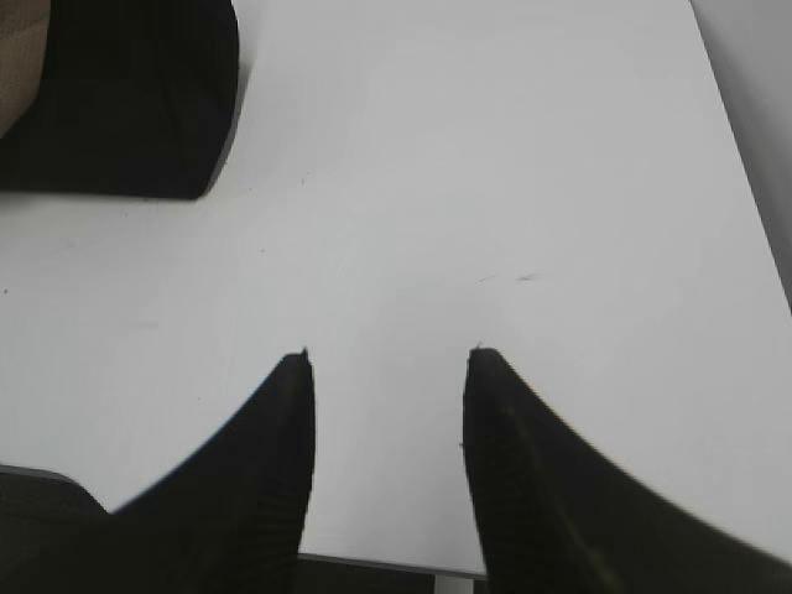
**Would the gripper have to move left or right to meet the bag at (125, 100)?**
left

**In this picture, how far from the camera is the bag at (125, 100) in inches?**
approximately 13.8 in

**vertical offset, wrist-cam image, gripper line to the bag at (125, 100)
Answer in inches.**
up 0.7 in

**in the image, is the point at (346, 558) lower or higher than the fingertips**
lower

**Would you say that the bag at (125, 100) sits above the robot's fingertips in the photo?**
yes

